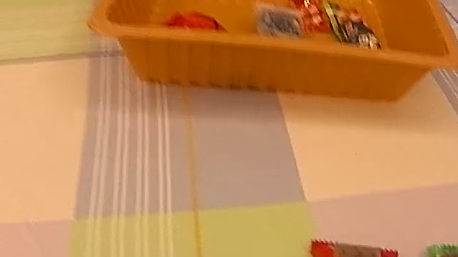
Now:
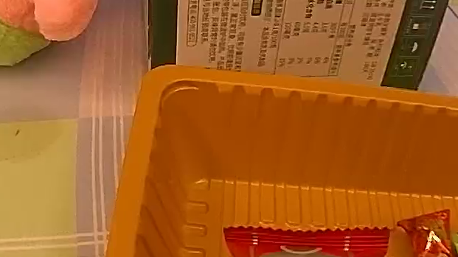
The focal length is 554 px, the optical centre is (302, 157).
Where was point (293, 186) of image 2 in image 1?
out of view
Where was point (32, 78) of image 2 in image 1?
out of view
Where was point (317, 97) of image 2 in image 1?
out of view
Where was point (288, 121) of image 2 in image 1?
out of view
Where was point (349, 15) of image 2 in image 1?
out of view
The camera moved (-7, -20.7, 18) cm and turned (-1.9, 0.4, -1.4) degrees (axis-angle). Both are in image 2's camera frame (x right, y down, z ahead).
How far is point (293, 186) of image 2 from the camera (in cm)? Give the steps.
Match in image 1: out of view, so can't triangulate
Estimated depth ≈ 34.3 cm
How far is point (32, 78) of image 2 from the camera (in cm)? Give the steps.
Match in image 1: out of view, so can't triangulate
Estimated depth ≈ 37.7 cm
